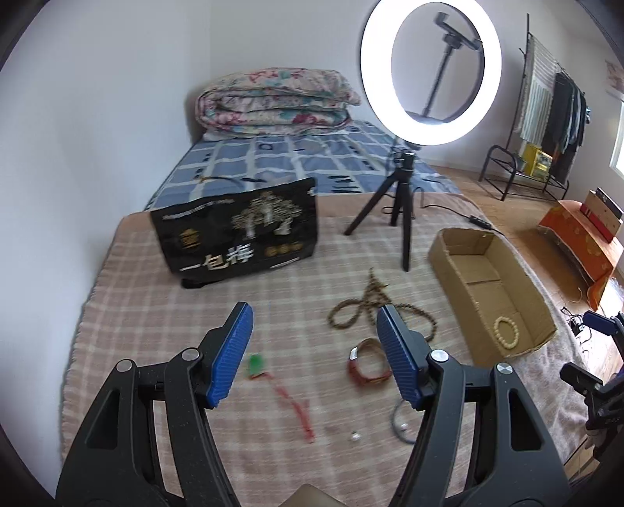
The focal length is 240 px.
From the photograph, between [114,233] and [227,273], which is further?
[114,233]

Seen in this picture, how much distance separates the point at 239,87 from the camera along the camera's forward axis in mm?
815

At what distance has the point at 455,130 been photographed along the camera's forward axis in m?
0.300

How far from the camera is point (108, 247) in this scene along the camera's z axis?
38.3cm

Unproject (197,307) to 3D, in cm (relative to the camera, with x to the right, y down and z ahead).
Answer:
(-17.1, 9.2, 32.0)

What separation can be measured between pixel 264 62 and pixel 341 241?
132.7 centimetres

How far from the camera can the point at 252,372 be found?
0.847 ft

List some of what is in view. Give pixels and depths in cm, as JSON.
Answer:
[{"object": "checked blanket", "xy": [156, 351], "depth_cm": 25.5}]

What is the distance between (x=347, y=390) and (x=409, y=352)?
0.219m

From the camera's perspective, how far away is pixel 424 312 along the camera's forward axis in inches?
13.02

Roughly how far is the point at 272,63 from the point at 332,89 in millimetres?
584

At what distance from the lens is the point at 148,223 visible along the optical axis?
453mm

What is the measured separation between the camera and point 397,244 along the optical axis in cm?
46.1

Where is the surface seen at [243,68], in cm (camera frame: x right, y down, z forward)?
(-41.9, -107.0, 111.3)

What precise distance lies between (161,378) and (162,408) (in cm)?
24.2

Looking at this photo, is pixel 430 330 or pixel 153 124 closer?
pixel 430 330

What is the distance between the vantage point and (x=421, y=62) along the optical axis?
1.215m

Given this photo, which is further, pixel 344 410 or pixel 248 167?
pixel 248 167
